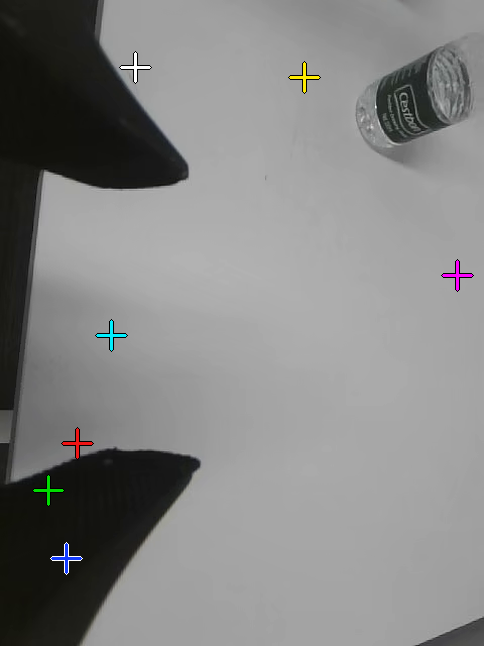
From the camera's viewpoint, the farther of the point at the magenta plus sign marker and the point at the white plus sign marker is the point at the magenta plus sign marker.
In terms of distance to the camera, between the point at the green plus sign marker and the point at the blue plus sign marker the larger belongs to the point at the green plus sign marker.
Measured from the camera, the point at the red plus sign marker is 32.0 centimeters away.
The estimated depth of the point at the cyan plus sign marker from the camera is 33.2 centimeters.
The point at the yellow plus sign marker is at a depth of 42.9 centimeters.
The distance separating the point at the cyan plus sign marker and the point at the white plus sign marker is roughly 18.5 centimeters.
